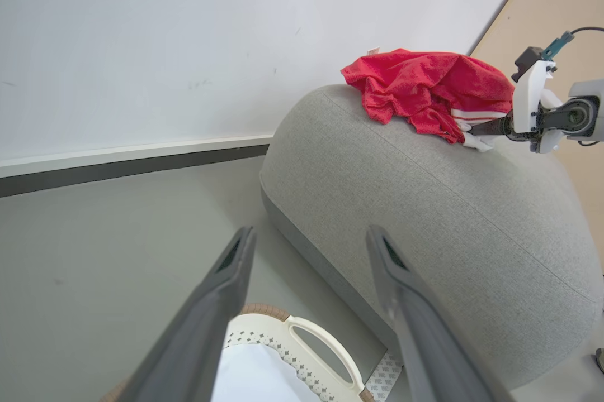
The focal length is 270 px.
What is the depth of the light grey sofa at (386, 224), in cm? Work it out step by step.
Real span ~ 53.9 cm
Edges: (260, 183), (600, 294)
Span in pixels = sqrt((600 - 260)**2 + (294 - 183)**2) = 358 px
Distance from the camera = focal length * real span / span in pixels = 270 * 53.9 / 358 = 40.7 cm
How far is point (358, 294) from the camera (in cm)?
46.9
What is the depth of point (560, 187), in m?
0.447
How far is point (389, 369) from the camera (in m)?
0.487
